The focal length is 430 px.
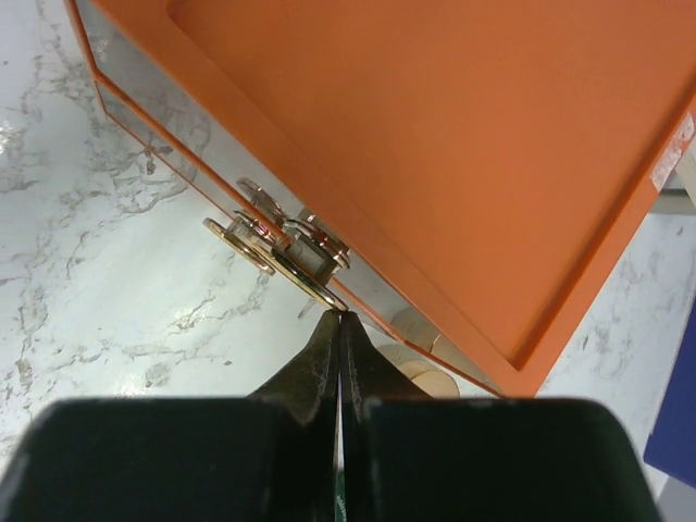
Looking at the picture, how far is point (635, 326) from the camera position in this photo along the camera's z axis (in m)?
0.435

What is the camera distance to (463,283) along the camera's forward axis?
0.123m

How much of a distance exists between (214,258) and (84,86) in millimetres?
100

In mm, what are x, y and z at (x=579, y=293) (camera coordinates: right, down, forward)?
(79, 10, 143)

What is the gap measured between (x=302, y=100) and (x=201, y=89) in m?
0.020

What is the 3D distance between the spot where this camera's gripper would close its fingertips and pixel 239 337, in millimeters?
115

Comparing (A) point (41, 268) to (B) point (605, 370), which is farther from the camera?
(B) point (605, 370)

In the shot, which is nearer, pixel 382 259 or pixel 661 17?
pixel 382 259

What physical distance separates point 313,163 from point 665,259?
49.0 cm

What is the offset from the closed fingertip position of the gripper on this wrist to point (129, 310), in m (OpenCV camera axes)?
(-0.109, 0.004, 0.068)

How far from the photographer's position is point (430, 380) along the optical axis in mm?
255

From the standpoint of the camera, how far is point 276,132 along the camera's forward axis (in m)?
0.088

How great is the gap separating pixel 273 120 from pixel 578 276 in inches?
4.48

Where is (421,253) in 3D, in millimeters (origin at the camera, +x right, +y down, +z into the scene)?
(20, -2, 112)

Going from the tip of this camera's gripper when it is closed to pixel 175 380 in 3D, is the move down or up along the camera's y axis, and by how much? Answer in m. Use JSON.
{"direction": "down", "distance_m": 0.044}

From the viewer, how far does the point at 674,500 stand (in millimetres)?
542

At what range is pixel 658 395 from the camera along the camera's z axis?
0.477 metres

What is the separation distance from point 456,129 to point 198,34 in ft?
0.214

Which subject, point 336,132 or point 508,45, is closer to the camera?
point 336,132

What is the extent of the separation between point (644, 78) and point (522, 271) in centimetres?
8.5

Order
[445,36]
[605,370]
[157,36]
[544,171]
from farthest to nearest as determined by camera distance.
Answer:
[605,370] → [544,171] → [445,36] → [157,36]

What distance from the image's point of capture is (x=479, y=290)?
126 millimetres

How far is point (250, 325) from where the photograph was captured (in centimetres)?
24.7

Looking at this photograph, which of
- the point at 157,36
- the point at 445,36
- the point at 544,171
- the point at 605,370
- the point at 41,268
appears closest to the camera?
the point at 157,36

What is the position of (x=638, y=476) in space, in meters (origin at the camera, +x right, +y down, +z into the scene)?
(0.022, 0.016, 0.031)

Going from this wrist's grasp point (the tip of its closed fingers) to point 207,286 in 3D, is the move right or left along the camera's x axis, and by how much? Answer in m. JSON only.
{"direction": "left", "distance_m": 0.074}

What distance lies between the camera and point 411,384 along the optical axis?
0.284ft
